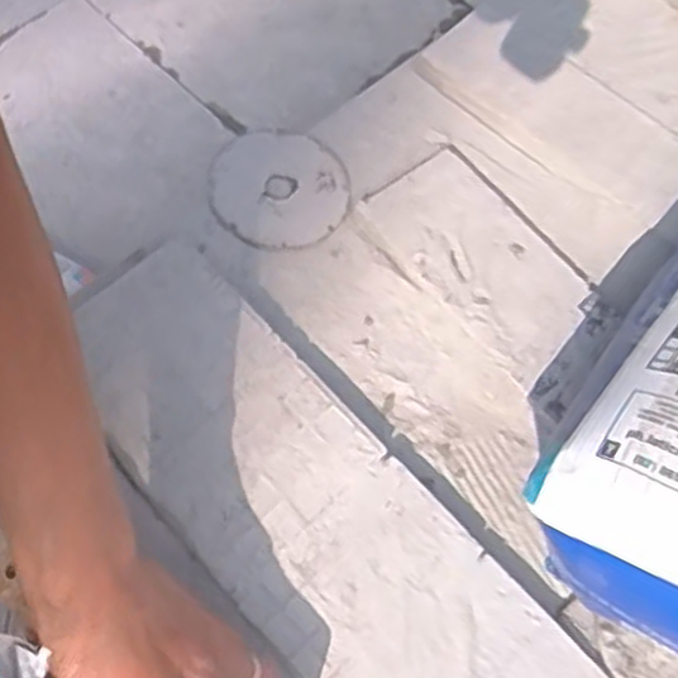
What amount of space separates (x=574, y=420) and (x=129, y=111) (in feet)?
3.99

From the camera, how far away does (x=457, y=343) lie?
585 mm

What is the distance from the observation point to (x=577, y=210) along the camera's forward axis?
64.0cm

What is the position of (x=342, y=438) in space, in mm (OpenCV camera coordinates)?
(0, 61, 533)

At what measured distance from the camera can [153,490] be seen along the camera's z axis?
501mm

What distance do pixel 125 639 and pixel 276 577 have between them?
0.12 m

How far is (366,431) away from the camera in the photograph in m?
0.54

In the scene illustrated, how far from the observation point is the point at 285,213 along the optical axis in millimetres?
614

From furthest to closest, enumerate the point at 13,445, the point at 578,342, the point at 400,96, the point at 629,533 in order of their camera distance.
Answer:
the point at 400,96 → the point at 578,342 → the point at 629,533 → the point at 13,445

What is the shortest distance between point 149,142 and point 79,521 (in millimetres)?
1203

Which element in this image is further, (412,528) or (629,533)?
(412,528)

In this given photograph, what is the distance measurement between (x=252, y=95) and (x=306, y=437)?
1.16m

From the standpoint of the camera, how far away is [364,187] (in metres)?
0.63

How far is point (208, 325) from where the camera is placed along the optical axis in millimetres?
543

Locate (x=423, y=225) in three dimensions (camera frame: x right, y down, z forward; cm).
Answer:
(6.0, -8.4, 60.7)

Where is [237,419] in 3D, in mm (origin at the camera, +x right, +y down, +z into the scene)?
(-66, 50, 527)

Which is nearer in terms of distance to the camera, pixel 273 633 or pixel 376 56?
pixel 273 633

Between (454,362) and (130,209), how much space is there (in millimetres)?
984

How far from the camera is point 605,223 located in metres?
0.63

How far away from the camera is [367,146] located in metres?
0.65

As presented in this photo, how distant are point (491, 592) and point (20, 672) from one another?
26.7 cm

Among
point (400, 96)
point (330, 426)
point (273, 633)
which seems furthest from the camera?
point (400, 96)

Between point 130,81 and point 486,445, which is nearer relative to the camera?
point 486,445
